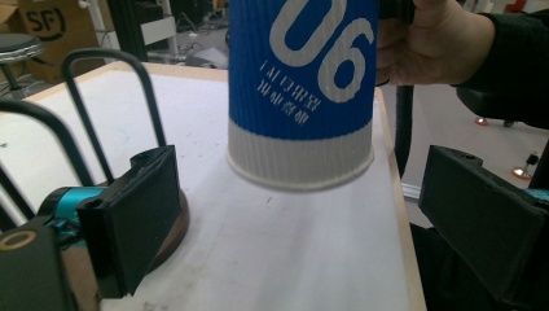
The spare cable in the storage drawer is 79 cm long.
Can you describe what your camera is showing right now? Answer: A person's hand holds a blue and white cup-like object over a white tabletop between two black gripper jaws, with a wire rack on the left and a cardboard box in the background.
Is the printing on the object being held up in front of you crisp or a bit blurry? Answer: A bit blurry
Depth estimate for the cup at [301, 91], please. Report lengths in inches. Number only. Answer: 4.1
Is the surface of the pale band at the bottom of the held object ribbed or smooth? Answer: Ribbed
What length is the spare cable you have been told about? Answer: 79 cm
